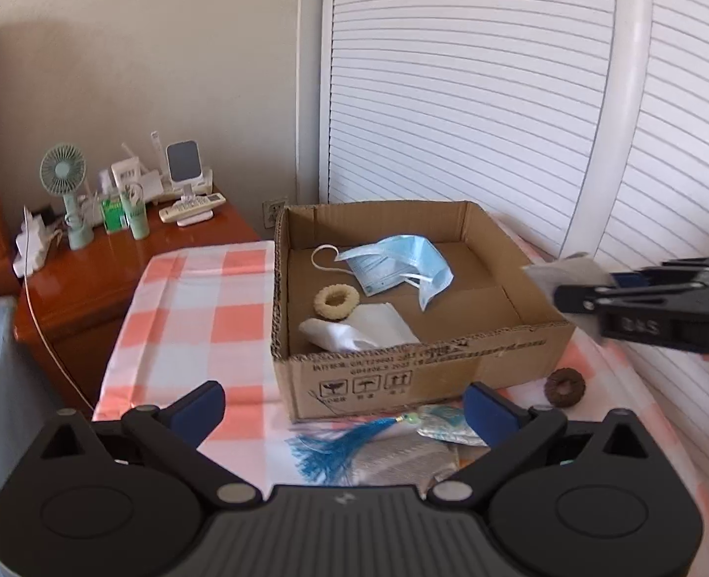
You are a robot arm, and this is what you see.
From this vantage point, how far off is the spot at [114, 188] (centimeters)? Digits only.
57.8

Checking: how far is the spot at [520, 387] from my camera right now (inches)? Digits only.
12.4

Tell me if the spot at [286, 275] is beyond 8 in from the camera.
yep

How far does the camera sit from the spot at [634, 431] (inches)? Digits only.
2.7

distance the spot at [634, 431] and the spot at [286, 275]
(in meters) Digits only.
0.365

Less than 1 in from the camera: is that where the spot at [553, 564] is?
nope

